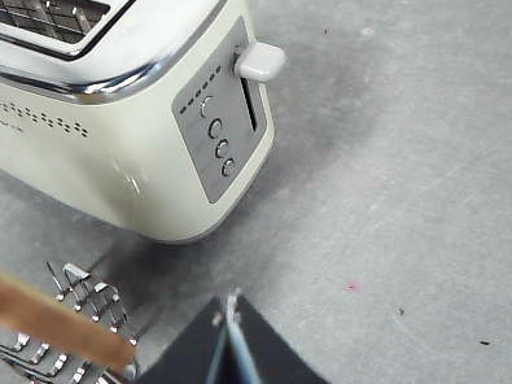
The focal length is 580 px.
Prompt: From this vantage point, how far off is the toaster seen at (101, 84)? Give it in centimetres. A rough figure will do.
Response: 32 cm

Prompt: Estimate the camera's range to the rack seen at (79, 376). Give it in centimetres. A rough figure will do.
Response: 41 cm

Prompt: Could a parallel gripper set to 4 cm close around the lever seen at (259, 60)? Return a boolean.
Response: true

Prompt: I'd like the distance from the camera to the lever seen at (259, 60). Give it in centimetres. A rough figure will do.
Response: 36 cm

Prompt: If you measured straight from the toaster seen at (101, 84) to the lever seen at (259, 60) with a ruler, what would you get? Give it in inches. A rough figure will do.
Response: 4 in

